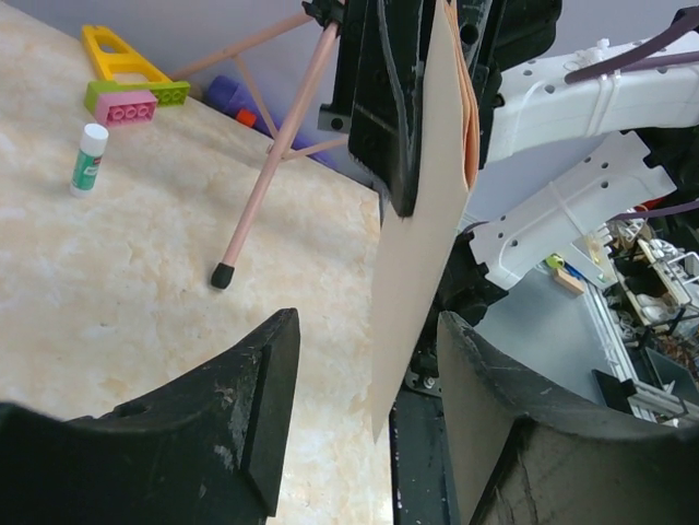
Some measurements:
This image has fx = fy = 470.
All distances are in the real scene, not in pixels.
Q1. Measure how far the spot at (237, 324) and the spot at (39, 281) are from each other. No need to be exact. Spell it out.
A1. eighteen centimetres

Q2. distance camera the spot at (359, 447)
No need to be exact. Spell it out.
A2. forty-eight centimetres

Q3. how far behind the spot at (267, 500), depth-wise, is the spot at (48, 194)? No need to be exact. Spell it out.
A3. thirty-six centimetres

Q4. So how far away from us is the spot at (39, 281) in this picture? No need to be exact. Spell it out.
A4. forty-one centimetres

